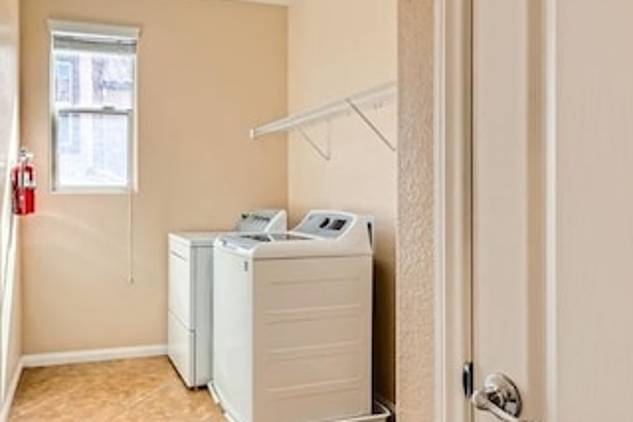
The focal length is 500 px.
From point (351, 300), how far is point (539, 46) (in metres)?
2.05

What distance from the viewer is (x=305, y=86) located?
12.4ft

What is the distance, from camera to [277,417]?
2512mm

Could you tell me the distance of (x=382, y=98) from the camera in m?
2.62

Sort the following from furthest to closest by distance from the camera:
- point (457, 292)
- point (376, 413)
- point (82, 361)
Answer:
point (82, 361)
point (376, 413)
point (457, 292)

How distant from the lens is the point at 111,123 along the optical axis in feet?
11.5

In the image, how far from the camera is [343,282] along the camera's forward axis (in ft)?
8.78

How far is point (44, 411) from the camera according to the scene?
2.63 metres

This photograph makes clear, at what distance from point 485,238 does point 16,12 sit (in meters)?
3.27

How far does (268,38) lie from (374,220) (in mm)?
1896

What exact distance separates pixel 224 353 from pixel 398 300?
1.91 meters

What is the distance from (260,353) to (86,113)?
2221 millimetres

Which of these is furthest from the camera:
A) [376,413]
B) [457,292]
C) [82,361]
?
[82,361]

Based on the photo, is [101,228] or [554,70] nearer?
[554,70]

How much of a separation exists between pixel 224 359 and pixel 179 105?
6.33 ft

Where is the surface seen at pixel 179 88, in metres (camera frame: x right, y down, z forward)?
(-1.07, -0.94, 3.66)

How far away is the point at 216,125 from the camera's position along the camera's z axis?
12.5 feet

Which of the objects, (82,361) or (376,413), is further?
(82,361)

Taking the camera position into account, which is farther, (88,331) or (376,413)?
(88,331)

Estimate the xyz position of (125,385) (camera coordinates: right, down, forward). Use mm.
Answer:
(-1240, 1110, 3078)

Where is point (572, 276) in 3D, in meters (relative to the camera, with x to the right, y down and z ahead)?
(0.33, 0.08, 0.75)

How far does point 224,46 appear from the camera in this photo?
3.80 meters

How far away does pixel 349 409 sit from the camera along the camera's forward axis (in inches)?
107
